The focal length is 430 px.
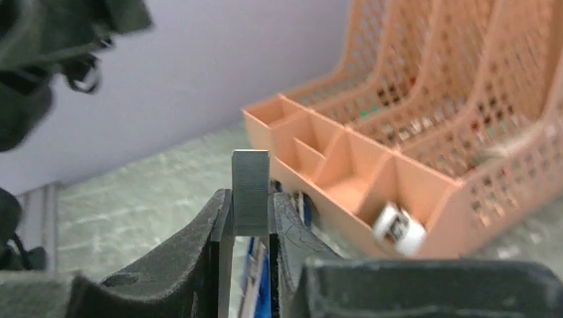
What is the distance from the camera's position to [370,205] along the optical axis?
45.4 centimetres

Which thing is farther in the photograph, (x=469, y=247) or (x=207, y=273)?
(x=469, y=247)

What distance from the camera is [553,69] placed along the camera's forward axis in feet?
1.717

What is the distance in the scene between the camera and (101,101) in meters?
0.697

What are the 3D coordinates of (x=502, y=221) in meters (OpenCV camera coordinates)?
(0.223, 0.063, 0.441)

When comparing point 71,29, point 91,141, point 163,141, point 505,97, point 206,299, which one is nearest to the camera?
point 206,299

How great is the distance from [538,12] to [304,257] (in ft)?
1.719

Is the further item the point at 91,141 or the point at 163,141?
the point at 163,141

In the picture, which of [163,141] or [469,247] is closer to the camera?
[469,247]

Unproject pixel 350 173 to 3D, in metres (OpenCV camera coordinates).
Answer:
(0.084, 0.017, 0.533)

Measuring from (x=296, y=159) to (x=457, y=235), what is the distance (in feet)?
0.789

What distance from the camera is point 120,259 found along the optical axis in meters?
0.517

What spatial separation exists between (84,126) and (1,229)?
31.7cm

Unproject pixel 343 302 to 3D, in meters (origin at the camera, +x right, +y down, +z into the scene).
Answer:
(0.005, 0.011, 0.033)

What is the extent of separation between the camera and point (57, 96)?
2.182 feet

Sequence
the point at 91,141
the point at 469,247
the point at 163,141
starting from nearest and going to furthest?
the point at 469,247, the point at 91,141, the point at 163,141

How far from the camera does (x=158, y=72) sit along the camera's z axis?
2.367ft

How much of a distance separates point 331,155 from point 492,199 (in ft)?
0.578

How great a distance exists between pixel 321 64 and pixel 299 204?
0.426m

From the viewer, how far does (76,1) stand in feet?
0.842

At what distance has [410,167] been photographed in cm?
42.7

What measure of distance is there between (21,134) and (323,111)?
36.4 centimetres

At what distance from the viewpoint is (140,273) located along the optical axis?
0.078m
